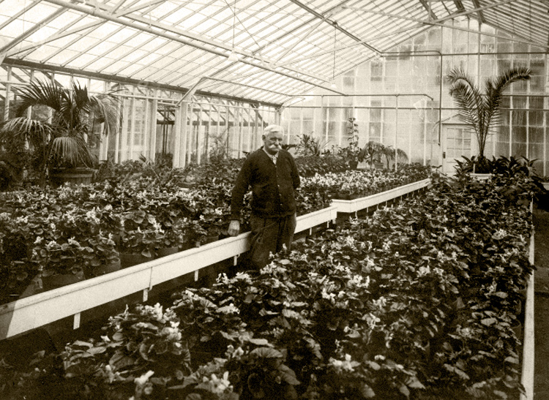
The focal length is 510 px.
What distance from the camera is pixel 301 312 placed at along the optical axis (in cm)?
208

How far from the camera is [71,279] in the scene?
9.59ft

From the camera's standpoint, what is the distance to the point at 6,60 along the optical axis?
27.8 feet

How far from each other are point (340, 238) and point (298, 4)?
9.20 meters

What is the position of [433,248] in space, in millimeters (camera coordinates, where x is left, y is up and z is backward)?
(-1026, -316, -3258)

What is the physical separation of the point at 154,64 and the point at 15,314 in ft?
32.2

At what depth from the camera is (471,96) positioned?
11695 millimetres

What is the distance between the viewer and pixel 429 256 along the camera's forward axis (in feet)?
10.2

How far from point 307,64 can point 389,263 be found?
1376cm

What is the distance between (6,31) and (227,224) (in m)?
5.98

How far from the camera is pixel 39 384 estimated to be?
4.97 ft

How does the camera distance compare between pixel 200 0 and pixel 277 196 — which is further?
pixel 200 0

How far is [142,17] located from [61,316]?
23.7ft

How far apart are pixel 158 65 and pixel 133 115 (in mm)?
1343

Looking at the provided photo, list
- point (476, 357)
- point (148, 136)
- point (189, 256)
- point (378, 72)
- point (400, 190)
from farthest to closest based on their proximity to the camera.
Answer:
1. point (378, 72)
2. point (148, 136)
3. point (400, 190)
4. point (189, 256)
5. point (476, 357)

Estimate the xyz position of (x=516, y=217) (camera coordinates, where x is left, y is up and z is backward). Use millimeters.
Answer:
(-2515, -183, -5254)

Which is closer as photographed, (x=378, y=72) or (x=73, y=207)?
(x=73, y=207)

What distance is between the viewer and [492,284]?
2.86 m

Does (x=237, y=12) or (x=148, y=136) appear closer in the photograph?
(x=237, y=12)

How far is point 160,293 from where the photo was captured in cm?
364

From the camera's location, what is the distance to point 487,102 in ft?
37.0

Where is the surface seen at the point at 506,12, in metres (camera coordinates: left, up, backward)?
(-6.33, 5.14, -13.81)

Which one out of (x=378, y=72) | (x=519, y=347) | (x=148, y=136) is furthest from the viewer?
(x=378, y=72)
